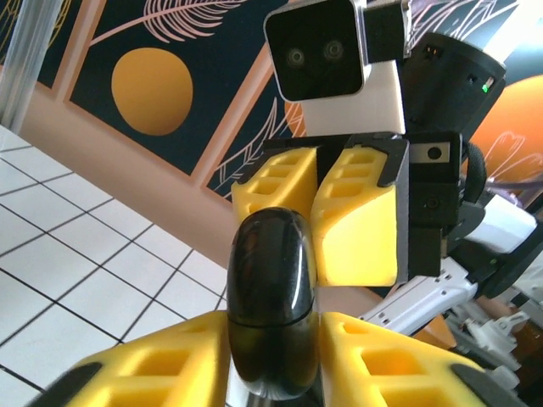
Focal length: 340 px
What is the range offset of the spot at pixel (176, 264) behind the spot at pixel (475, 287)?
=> 21.2 centimetres
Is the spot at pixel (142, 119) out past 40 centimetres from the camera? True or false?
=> True
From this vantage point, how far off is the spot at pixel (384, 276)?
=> 10.8 centimetres
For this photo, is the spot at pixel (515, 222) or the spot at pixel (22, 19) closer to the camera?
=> The spot at pixel (515, 222)
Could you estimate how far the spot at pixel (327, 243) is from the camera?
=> 9.8 centimetres
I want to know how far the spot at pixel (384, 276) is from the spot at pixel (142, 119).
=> 71.9 centimetres
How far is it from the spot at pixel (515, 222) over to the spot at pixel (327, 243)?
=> 39.2 centimetres
